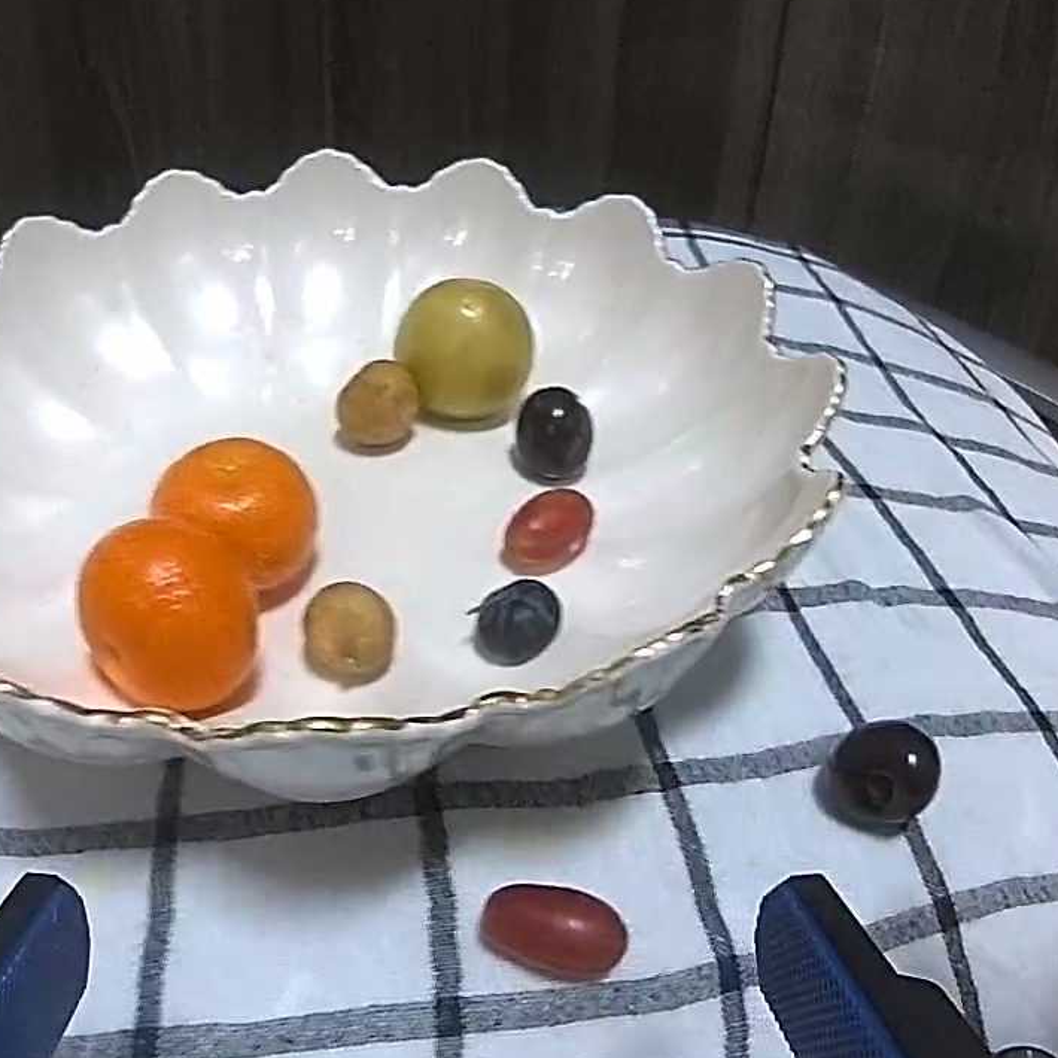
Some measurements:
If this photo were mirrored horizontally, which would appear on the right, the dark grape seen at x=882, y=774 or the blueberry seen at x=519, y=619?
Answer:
the blueberry
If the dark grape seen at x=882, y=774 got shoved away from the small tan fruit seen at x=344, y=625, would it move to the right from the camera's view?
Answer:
yes
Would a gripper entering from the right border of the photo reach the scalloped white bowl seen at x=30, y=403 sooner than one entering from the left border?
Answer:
no
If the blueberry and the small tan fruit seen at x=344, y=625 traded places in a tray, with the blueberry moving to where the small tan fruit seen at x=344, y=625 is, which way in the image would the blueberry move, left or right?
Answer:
left
